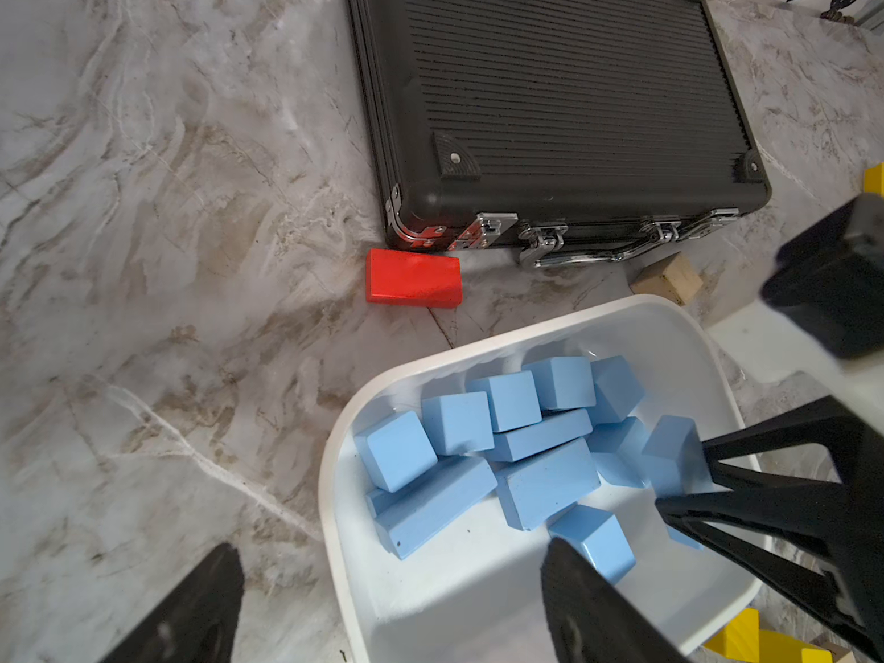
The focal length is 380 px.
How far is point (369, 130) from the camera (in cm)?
26.4
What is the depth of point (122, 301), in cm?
20.0
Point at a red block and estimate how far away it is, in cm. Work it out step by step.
Location: (416, 279)
Edge pixels: (366, 275), (461, 283)
Size in the image = √((461 - 366)² + (283 - 275)²) = 95 px
Physical size ≈ 6.1 cm
Distance = focal length × physical size / size in the image = 380 × 6.1 / 95 = 24.4 cm
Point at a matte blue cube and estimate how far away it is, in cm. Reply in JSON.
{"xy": [453, 415], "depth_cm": 20.9}
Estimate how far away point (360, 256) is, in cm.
24.5
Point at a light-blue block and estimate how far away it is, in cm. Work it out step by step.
Location: (393, 443)
Edge pixels: (381, 421), (410, 481)
Size in the image = √((410 - 381)² + (481 - 421)²) = 67 px
Physical size ≈ 3.2 cm
Distance = focal length × physical size / size in the image = 380 × 3.2 / 67 = 18.1 cm
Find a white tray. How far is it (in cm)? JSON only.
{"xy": [450, 607], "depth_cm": 21.7}
